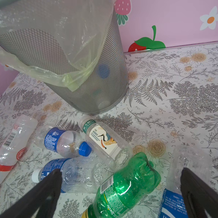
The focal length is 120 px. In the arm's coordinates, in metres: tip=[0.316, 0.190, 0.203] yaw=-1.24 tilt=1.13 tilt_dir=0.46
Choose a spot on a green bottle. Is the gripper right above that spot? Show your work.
Green bottle: pixel (128, 186)
Going straight down, the gripper lands at: (142, 190)
Gap right in the picture ~ -0.021 m
Gap up in the picture ~ 0.005 m
Picture right, in the arm's axes = (cos(yaw), sin(yaw)) = (cos(-1.24), sin(-1.24)) = (0.325, -0.946)
Picture up, in the arm's axes = (-sin(yaw), cos(yaw)) = (0.946, 0.325)
Move = gap right * picture right + gap up * picture up = -0.021 * (0.325, -0.946) + 0.005 * (0.946, 0.325) = (-0.002, 0.021) m
Goal = tip + move = (0.316, 0.190) + (-0.002, 0.021) = (0.314, 0.211) m
Length of the move = sqrt((-0.002)**2 + 0.021**2) = 0.021 m
Lined up (within 0.02 m)? 0.021 >= 0.02, so no
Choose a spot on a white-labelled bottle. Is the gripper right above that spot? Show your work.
White-labelled bottle: pixel (103, 141)
Going straight down, the gripper lands at: (142, 190)
Gap right in the picture ~ -0.068 m
Gap up in the picture ~ 0.082 m
Picture right, in the arm's axes = (cos(yaw), sin(yaw)) = (cos(-1.24), sin(-1.24)) = (0.325, -0.946)
Picture up, in the arm's axes = (-sin(yaw), cos(yaw)) = (0.946, 0.325)
Move = gap right * picture right + gap up * picture up = -0.068 * (0.325, -0.946) + 0.082 * (0.946, 0.325) = (0.055, 0.091) m
Goal = tip + move = (0.316, 0.190) + (0.055, 0.091) = (0.371, 0.281) m
Length of the move = sqrt(0.055**2 + 0.091**2) = 0.106 m
Lined up (within 0.02 m)? 0.106 >= 0.02, so no
